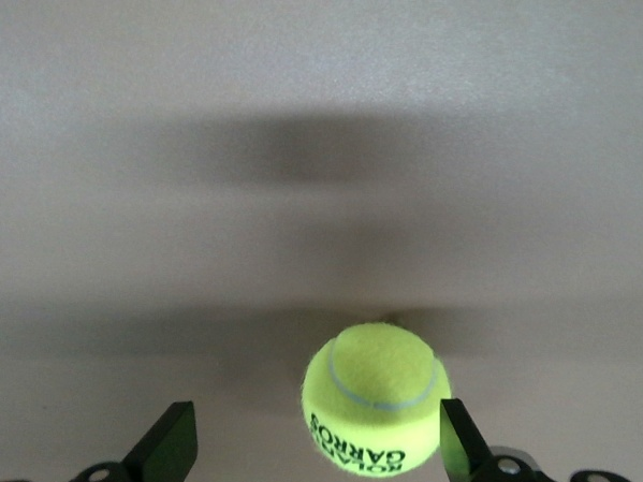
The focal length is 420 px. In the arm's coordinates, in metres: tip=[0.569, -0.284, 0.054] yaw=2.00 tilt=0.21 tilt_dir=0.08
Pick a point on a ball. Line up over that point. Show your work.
Ball: at (377, 399)
Where the gripper would land: (322, 389)
Offset right in the image ≈ 0.023 m
Offset up in the image ≈ 0.000 m
Image right, in the arm's axes = (cos(yaw), sin(yaw)) = (cos(2.00), sin(2.00)) = (-0.416, 0.909)
Image up, in the arm's axes = (-sin(yaw), cos(yaw)) = (-0.909, -0.416)
Move = offset right × image right + offset up × image up = 0.023 × (-0.416, 0.909) + 0.000 × (-0.909, -0.416) = (-0.010, 0.021) m
Goal = tip + move = (0.569, -0.284) + (-0.010, 0.021) = (0.559, -0.263) m
Length of the move = √((-0.010)² + 0.021²) = 0.023 m
Lined up before the move (within 0.02 m)? 0.023 ≥ 0.02, so no
